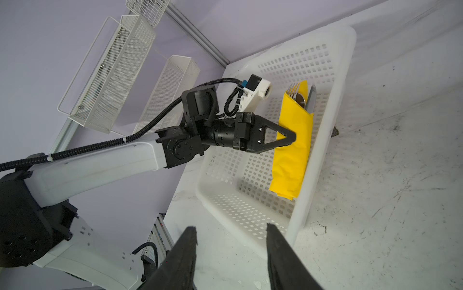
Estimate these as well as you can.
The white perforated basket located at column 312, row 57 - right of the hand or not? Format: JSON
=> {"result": true}
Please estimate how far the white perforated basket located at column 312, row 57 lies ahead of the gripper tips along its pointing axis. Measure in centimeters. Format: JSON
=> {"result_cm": 29}
